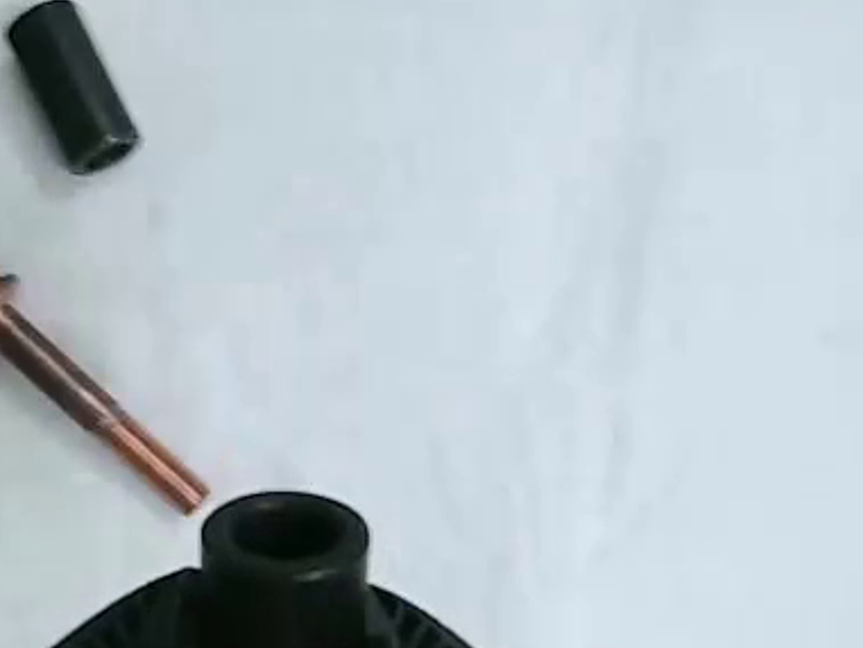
### How much is the width of the short black cylindrical sleeve? (Unit: cm) Digits only.
1.8

### I'd like the distance from the camera to the short black cylindrical sleeve. (Unit: cm) Digits only.
22.3

